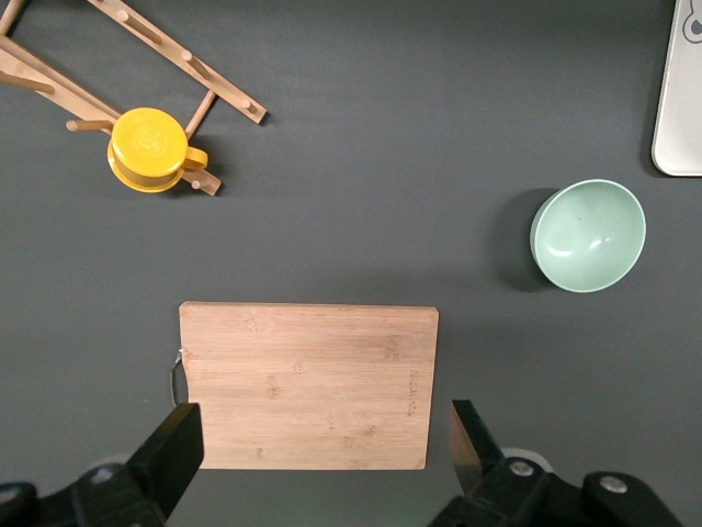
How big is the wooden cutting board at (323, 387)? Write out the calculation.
Actual size ≈ 32.6 cm
Endpoints: (187, 385), (431, 389)
Apparent size = sqrt((431 - 187)^2 + (389 - 385)^2) = 244 px
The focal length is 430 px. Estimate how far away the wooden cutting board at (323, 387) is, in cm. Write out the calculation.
Depth = focal length * actual size / apparent size = 430 * 32.6 / 244 = 57.5 cm
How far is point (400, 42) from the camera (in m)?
0.49
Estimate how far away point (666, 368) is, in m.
0.60
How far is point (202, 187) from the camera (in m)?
0.50
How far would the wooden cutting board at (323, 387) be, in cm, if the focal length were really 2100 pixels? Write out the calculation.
Depth = focal length * actual size / apparent size = 2100 * 32.6 / 244 = 280.6 cm
